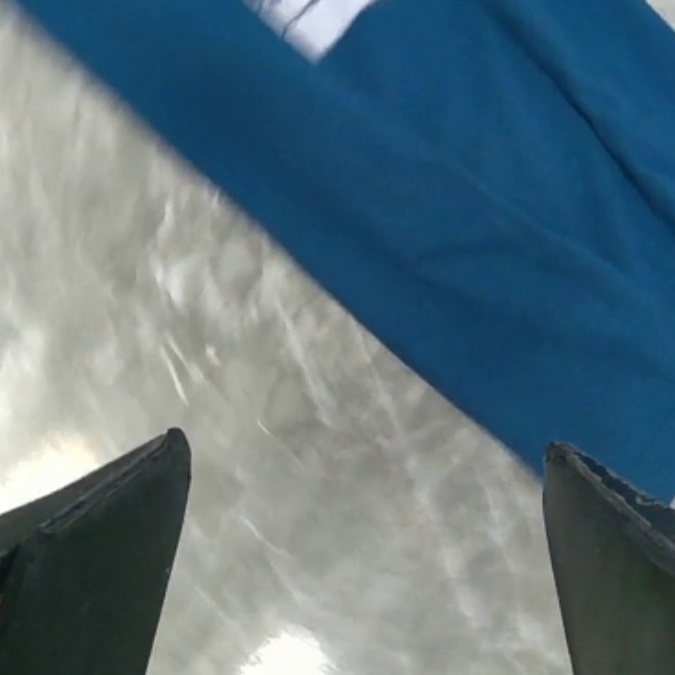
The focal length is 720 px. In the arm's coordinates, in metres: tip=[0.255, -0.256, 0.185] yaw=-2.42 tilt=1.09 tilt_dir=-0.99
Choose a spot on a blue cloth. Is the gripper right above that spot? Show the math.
Blue cloth: pixel (488, 146)
Going straight down, the gripper lands at: (278, 483)
Offset right in the picture: about 0.095 m
Offset up in the picture: about 0.167 m
Picture right, in the arm's axes = (cos(yaw), sin(yaw)) = (cos(-2.42), sin(-2.42)) = (-0.751, -0.661)
Picture up, in the arm's axes = (-sin(yaw), cos(yaw)) = (0.661, -0.751)
Move = offset right * picture right + offset up * picture up = 0.095 * (-0.751, -0.661) + 0.167 * (0.661, -0.751) = (0.039, -0.188) m
New position = tip + move = (0.255, -0.256) + (0.039, -0.188) = (0.294, -0.444) m
Length of the move = sqrt(0.039^2 + (-0.188)^2) = 0.192 m
Lined up (within 0.02 m)? 0.192 >= 0.02, so no
